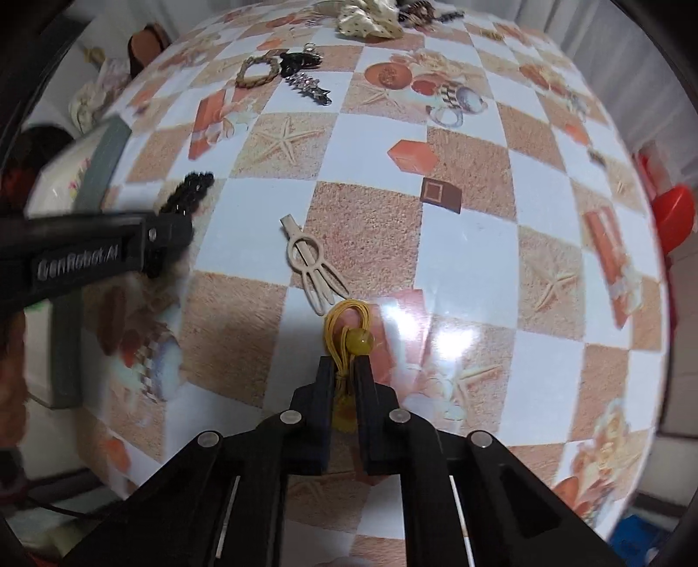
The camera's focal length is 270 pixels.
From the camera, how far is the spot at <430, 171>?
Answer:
It's roughly 150 mm from the lens.
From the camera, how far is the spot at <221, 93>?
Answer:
It's roughly 184 mm from the lens.
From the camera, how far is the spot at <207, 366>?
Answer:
It's roughly 135 mm from the lens.
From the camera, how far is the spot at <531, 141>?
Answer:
It's roughly 152 mm from the lens.
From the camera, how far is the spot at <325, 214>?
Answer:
It's roughly 148 mm from the lens.
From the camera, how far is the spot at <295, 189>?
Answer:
It's roughly 153 mm from the lens.
